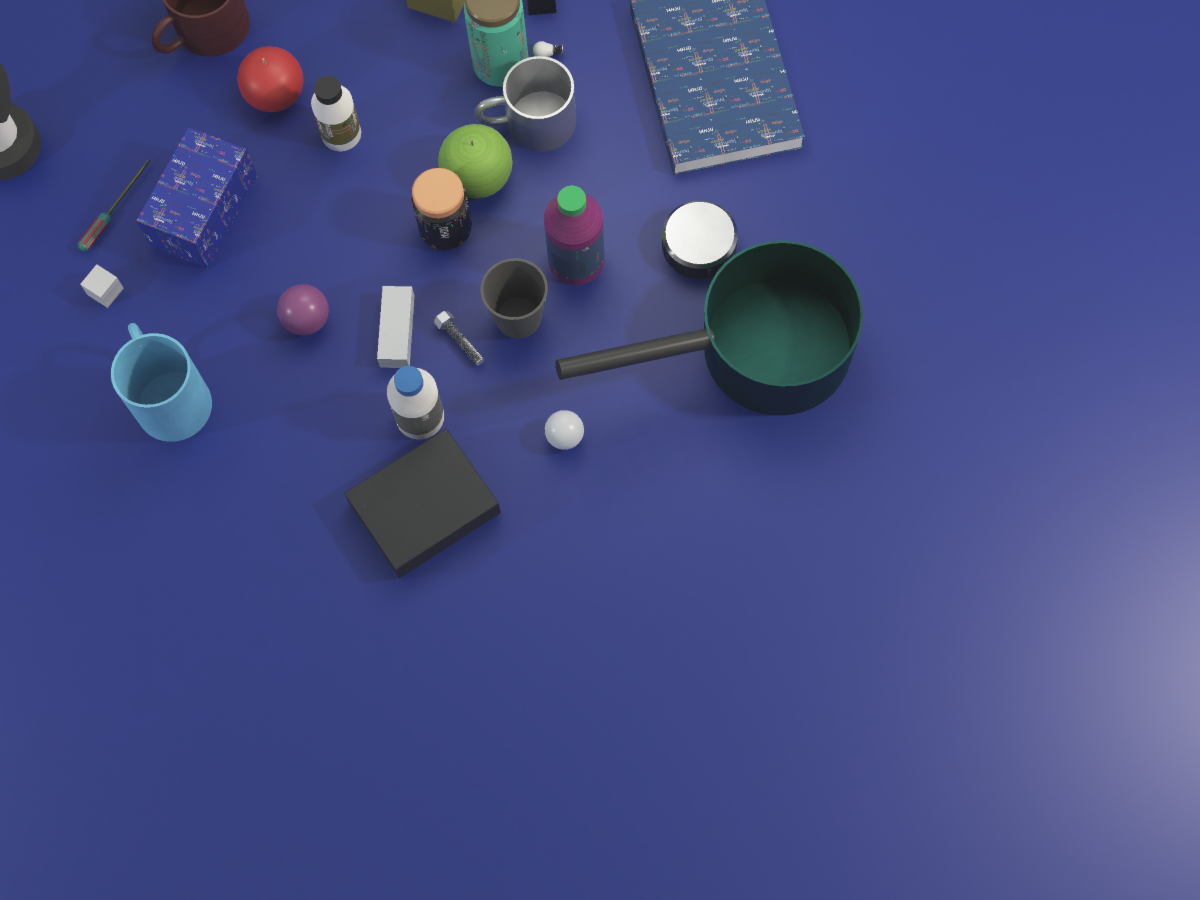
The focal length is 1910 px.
What is the depth value of pixel (541, 304)? Use metres.
Answer:
roughly 2.1 m
distance from camera to the mug @ (204, 26)? Use metres.
Answer:
roughly 2.2 m
How much is the distance from the bottle @ (415, 402) to pixel (746, 191)? Use metres.
Answer:
roughly 0.5 m
Tell me the distance from the viewpoint to pixel (774, 42). Use metres.
Answer:
roughly 2.2 m
Say the depth of the bottle @ (415, 402). Use metres.
Answer:
roughly 2.0 m
the depth at the pot @ (762, 330)? Use metres.
Answer:
roughly 2.1 m
distance from camera to pixel (201, 166)? Use metres.
Answer:
roughly 2.1 m
Give the 3D distance separating the mug @ (204, 26) and the pot @ (762, 330). Use metres.
Answer:
roughly 0.7 m
